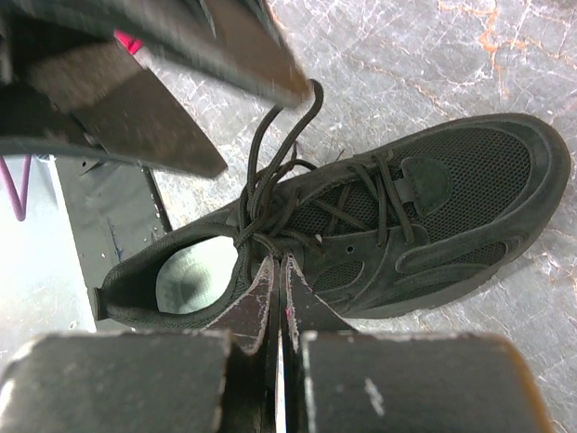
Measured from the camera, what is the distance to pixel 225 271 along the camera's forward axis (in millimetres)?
253

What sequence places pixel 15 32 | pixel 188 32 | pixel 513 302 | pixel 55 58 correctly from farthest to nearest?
pixel 513 302 > pixel 55 58 > pixel 15 32 > pixel 188 32

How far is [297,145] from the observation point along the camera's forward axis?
11.84 inches

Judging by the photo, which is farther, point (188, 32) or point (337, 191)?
point (337, 191)

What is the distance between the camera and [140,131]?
159 millimetres

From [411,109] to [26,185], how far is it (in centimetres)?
45.9

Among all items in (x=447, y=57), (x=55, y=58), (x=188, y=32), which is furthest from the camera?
(x=447, y=57)

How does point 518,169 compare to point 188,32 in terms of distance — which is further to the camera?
point 518,169

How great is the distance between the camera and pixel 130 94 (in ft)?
0.529

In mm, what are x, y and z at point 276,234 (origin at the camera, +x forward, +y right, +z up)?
(181, -6, -9)

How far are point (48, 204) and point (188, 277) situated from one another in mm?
272

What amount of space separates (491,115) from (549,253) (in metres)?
0.095

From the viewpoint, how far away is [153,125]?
0.164 meters

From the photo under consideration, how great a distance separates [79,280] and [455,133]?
380 millimetres

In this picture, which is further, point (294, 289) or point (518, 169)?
point (518, 169)

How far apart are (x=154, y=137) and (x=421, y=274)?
0.152 meters

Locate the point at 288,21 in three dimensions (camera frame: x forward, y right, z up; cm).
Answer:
(32.3, 0.0, 17.4)

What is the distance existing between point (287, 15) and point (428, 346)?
349 millimetres

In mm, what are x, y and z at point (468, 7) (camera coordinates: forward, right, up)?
(260, 130, 150)

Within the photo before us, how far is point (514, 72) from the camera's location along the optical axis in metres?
0.241

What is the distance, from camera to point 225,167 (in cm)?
18.1

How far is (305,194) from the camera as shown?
0.186 metres

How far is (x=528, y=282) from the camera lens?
0.726ft
